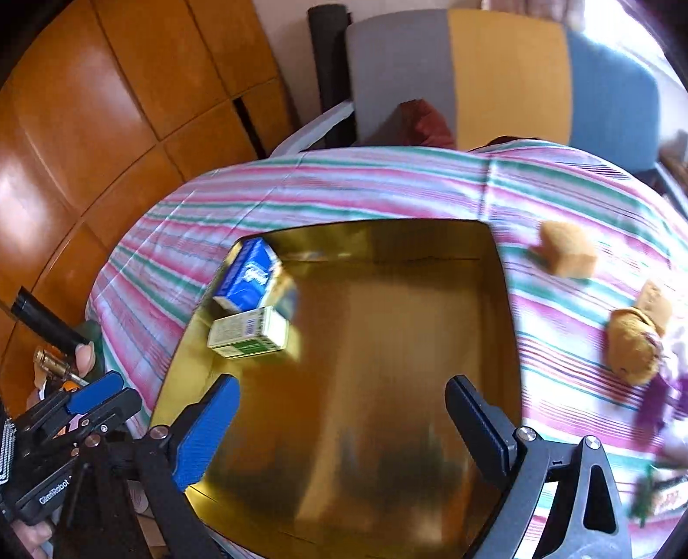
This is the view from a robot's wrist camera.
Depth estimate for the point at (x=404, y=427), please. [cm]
Depth: 17.5 cm.
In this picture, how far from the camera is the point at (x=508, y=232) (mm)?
268 mm.
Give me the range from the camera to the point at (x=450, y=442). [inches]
Its depth is about 6.2 in.
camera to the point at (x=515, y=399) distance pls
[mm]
Approximately 126 mm.
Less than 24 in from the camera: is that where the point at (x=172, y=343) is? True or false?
True.
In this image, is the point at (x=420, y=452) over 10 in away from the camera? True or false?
False.
